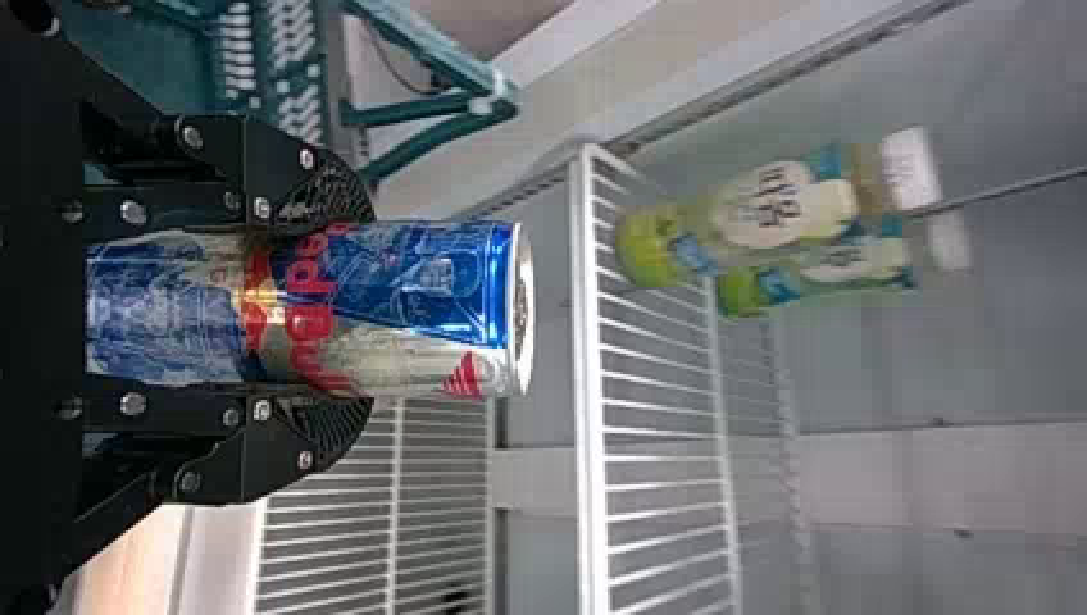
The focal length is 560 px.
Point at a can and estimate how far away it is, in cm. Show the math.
Pixel: (378, 308)
Edge pixels: (310, 237), (310, 383)
Size in pixels = 383 − 237 = 146 px
True size ≈ 4.0 cm
Distance = focal length × true size ÷ size in pixels = 560 × 4.0 ÷ 146 = 15.3 cm
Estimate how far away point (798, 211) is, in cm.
30.0
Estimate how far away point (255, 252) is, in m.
0.152
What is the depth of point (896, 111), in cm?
36.3
